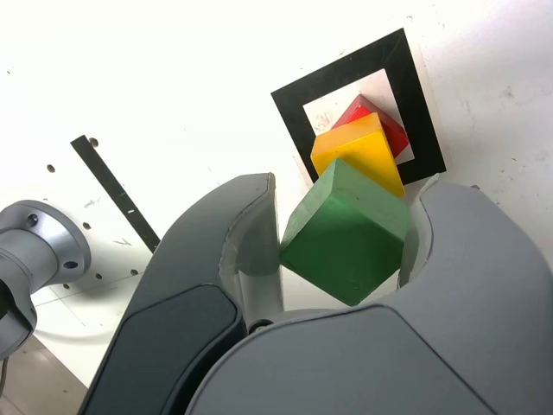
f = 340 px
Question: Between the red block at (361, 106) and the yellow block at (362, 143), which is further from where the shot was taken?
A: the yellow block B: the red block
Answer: B

